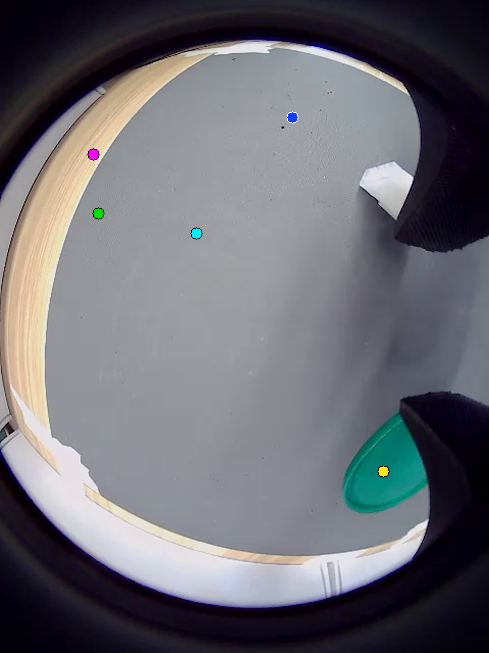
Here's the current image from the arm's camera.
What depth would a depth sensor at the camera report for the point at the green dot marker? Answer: It's about 10.6 cm away.
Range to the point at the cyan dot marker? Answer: Depth: 10.6 cm.
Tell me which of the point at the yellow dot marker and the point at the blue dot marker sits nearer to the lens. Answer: The point at the blue dot marker is in front.
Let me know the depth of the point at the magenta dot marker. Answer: It's 10.0 cm away.
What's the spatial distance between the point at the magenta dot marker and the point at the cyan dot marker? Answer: About 9.3 cm apart.
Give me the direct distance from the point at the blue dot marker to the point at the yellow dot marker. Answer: Just about 18.3 cm.
